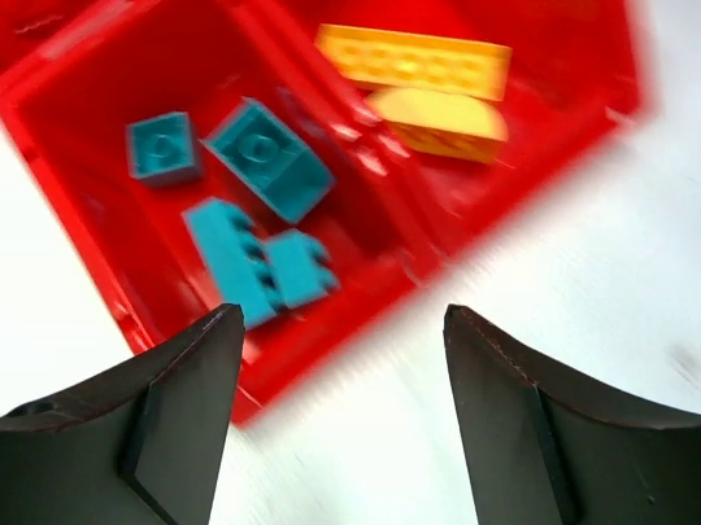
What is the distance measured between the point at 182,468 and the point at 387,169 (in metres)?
0.129

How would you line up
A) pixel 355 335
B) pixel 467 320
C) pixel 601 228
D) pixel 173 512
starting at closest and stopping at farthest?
pixel 173 512 → pixel 467 320 → pixel 355 335 → pixel 601 228

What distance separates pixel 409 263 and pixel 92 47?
0.167 m

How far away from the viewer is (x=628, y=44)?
0.668ft

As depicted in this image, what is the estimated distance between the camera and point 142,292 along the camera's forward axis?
212 millimetres

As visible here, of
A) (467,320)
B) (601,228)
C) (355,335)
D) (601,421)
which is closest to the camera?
(601,421)

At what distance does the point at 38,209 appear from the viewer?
29.5cm

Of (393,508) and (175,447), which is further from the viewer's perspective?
(393,508)

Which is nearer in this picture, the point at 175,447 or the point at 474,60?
the point at 175,447

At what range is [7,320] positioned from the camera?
286mm

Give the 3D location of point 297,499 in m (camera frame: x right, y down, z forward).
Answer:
(-0.025, 0.115, 0.250)

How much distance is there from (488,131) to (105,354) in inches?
8.98

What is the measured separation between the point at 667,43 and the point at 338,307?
22.2cm

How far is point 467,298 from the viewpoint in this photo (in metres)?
0.255

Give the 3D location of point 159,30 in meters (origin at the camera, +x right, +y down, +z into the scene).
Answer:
(-0.089, -0.108, 0.230)

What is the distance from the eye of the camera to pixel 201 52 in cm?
25.6

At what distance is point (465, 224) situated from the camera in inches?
8.55

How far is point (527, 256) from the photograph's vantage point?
10.04 inches

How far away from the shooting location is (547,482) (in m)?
0.075

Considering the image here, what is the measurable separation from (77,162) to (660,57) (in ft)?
0.982

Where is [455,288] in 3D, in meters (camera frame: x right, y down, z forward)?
(0.052, 0.013, 0.257)

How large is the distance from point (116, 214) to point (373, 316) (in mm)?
133

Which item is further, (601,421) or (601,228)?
(601,228)
